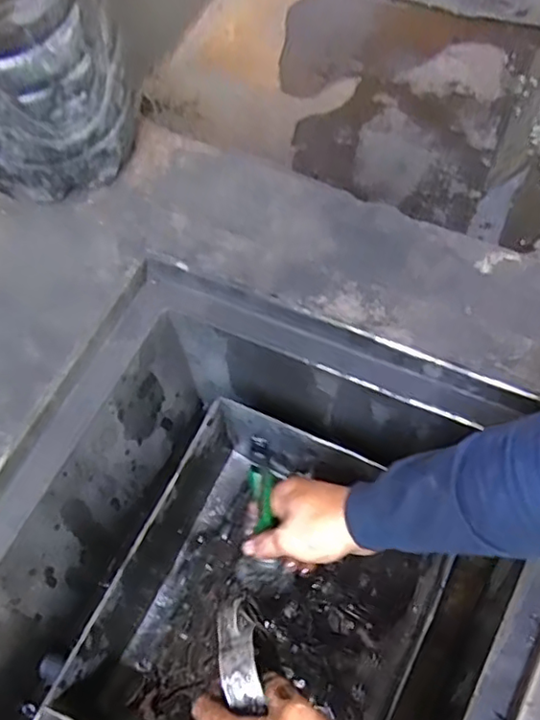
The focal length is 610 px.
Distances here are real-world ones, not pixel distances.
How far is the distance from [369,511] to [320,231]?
275mm

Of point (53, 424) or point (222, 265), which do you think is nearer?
point (53, 424)

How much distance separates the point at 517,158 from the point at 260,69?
35.8 centimetres

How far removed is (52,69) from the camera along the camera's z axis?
56.0 centimetres

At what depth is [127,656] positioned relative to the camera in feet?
1.889

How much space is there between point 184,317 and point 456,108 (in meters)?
0.496

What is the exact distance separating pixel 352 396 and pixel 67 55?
340 mm

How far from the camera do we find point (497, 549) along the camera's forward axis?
1.328ft

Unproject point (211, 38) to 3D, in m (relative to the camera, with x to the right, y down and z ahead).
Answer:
(-0.074, -0.394, 1.003)

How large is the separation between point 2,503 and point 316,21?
77.6cm

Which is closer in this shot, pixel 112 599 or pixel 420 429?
pixel 112 599

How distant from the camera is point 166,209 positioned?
2.102 feet

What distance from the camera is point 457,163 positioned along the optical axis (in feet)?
2.755

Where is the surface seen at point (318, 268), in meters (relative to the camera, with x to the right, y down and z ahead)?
(0.045, -0.067, 0.589)

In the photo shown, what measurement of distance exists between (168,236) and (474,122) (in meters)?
0.462

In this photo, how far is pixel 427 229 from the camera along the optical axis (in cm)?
60.0

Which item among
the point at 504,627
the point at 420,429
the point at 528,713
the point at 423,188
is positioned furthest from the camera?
the point at 423,188

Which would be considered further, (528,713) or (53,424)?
(53,424)

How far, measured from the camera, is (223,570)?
0.623 metres

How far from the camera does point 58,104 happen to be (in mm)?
578

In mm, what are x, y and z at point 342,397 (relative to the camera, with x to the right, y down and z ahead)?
(70, 43, 592)

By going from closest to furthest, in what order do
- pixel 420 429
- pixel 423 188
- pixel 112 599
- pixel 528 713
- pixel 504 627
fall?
pixel 528 713
pixel 504 627
pixel 112 599
pixel 420 429
pixel 423 188

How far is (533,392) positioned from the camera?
0.505 m
